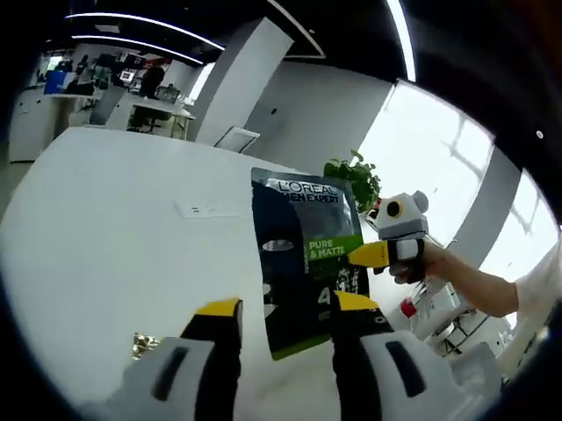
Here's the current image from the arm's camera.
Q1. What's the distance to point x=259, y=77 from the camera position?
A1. 7.5 ft

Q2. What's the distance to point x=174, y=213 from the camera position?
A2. 1.0 ft

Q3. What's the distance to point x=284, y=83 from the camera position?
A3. 9.7 ft

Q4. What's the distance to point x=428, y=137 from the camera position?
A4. 5.8 ft

